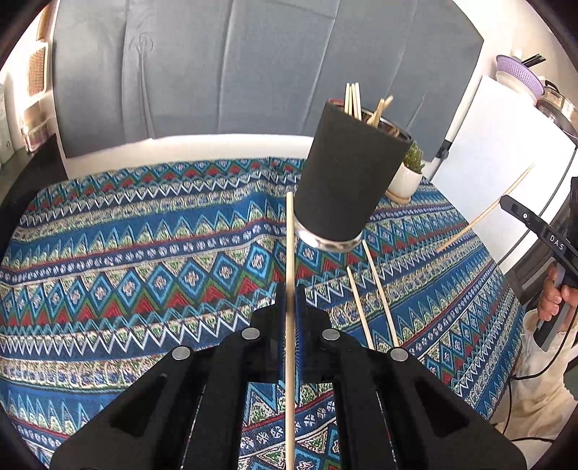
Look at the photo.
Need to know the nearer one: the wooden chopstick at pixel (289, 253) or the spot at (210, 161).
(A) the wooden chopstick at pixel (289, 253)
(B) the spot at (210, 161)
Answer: (A) the wooden chopstick at pixel (289, 253)
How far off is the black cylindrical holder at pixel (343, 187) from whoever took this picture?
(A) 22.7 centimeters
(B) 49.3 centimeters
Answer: (A) 22.7 centimeters
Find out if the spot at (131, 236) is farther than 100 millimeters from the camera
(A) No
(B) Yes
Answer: (B) Yes
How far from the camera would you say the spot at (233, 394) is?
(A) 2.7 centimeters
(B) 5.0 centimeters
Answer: (B) 5.0 centimeters
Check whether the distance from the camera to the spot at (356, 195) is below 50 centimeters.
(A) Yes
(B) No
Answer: (A) Yes
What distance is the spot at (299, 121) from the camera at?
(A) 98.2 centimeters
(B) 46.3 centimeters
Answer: (B) 46.3 centimeters
